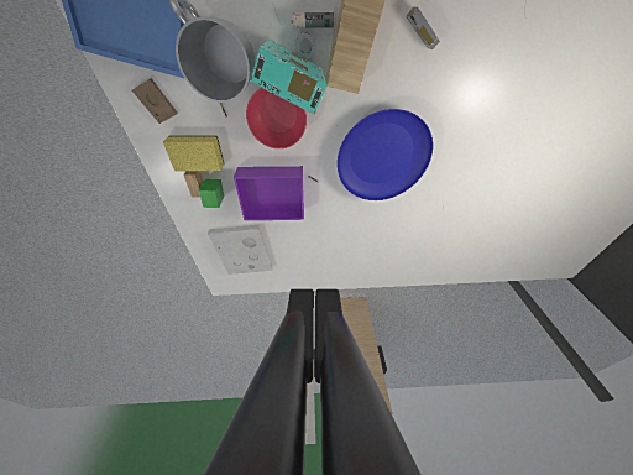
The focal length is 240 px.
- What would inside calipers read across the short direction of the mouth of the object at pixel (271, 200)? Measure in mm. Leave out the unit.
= 111
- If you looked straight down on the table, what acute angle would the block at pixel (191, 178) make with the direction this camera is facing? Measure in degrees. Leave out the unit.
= 5
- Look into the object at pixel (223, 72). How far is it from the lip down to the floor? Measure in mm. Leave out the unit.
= 97
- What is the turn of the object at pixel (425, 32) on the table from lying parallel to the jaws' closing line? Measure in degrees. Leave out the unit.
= 40
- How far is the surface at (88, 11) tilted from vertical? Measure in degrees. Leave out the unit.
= 90
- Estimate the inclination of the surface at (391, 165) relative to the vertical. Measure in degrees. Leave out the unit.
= 90
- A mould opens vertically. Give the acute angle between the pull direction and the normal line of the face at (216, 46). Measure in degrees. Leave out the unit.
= 0
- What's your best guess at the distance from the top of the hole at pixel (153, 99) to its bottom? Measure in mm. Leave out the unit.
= 4
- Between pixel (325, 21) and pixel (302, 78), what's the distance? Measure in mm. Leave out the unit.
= 139
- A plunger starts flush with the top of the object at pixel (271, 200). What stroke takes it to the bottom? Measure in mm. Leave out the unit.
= 42
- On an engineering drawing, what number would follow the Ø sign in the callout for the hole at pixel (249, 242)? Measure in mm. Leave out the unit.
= 39
